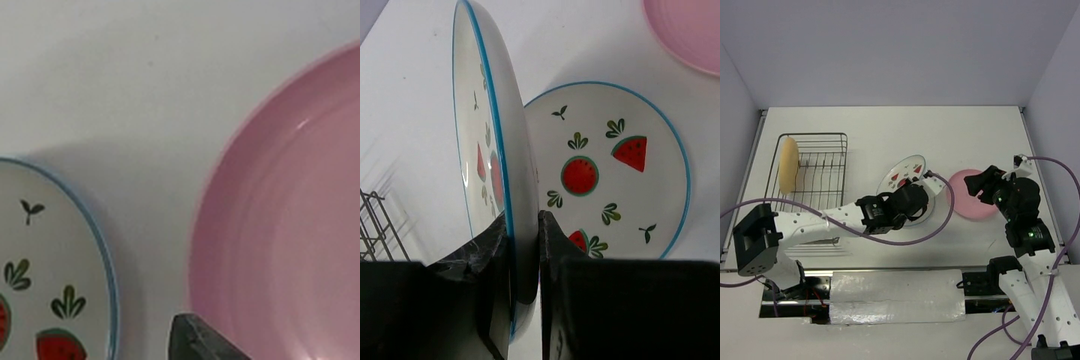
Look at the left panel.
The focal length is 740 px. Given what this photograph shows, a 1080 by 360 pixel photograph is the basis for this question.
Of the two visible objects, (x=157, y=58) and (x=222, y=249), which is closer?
(x=222, y=249)

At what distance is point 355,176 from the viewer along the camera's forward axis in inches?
13.38

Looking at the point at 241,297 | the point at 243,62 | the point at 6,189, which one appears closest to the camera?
the point at 241,297

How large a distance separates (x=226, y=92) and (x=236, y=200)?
2.62 inches

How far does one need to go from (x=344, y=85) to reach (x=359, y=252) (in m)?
0.076

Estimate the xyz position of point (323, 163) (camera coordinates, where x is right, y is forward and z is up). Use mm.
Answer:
(63, 347, 7)

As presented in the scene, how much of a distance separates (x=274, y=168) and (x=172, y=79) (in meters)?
0.087

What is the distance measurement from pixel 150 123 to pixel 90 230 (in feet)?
0.221

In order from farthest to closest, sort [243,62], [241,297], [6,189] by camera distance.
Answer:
[6,189]
[243,62]
[241,297]

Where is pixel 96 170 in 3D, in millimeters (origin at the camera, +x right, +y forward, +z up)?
(-47, 407, 5)

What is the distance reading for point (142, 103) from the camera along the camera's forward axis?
408 millimetres

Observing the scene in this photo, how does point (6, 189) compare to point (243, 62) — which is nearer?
point (243, 62)

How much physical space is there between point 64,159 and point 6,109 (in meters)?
0.062

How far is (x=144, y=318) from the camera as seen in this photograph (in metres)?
0.364

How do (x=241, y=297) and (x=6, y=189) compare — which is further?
(x=6, y=189)

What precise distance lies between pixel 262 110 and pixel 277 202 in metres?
0.042

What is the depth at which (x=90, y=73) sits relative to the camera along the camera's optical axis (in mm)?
431

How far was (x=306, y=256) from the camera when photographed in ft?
1.108

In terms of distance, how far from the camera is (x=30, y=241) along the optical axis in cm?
39.9

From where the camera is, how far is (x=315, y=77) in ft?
1.136

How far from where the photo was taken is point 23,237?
1.320 ft

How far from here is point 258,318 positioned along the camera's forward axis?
13.16 inches

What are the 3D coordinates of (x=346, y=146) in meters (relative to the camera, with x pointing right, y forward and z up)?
(0.073, 0.346, 0.014)
